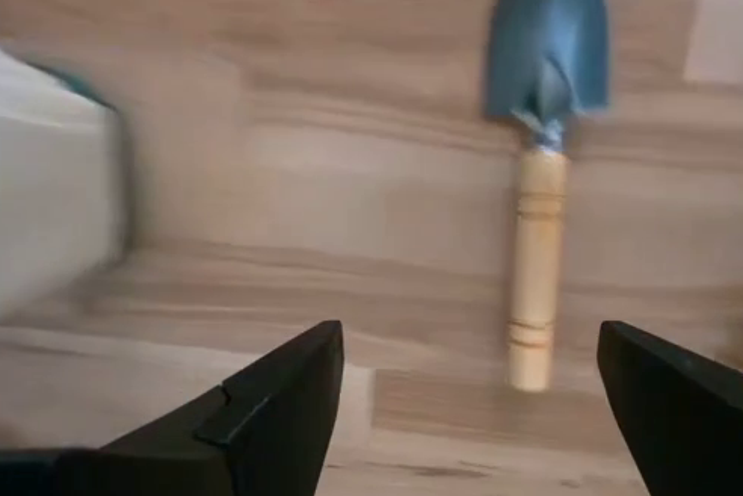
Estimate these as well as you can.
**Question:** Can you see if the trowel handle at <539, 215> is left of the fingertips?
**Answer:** no

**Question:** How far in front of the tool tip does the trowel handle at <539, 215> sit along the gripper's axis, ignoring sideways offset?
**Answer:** 3.5 in

